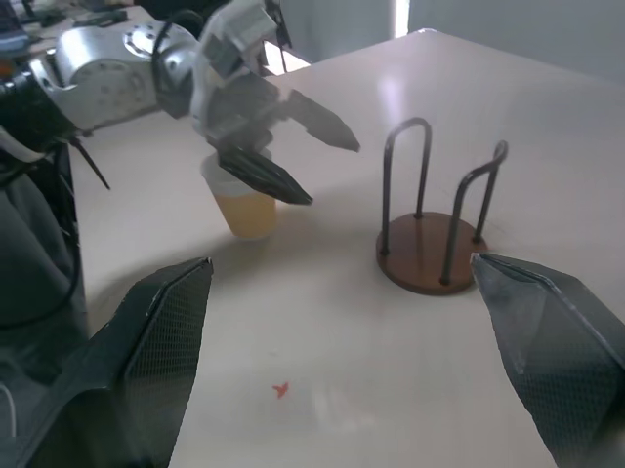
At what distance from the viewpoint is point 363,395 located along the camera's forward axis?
28.2 cm

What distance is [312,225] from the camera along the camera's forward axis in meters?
0.42

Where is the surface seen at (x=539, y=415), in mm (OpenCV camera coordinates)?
(45, 35, 74)

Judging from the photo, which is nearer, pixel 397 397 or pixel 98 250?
pixel 397 397

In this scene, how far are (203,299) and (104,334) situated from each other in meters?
0.03

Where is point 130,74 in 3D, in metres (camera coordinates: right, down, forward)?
(-0.139, -0.126, 0.301)

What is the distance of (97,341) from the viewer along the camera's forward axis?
6.3cm

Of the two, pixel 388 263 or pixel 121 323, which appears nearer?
pixel 121 323

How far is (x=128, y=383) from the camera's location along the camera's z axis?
5.9 centimetres

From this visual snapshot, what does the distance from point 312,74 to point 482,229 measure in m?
0.51

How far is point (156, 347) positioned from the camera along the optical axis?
0.222ft

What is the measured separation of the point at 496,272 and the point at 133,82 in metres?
0.31

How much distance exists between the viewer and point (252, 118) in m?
0.29

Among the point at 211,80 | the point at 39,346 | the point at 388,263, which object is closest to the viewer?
the point at 211,80

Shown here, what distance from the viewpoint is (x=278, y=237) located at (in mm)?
412

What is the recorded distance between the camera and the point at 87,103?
1.003 ft

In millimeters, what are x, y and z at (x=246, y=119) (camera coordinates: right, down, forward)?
(-46, -87, 289)

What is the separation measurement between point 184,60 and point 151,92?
0.135 ft

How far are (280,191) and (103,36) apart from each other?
0.627 ft

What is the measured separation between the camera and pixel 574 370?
0.07 m

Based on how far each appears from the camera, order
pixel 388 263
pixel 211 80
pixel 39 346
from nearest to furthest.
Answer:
pixel 211 80
pixel 388 263
pixel 39 346

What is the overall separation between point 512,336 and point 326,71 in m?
0.77

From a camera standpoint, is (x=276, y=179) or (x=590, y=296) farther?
(x=276, y=179)
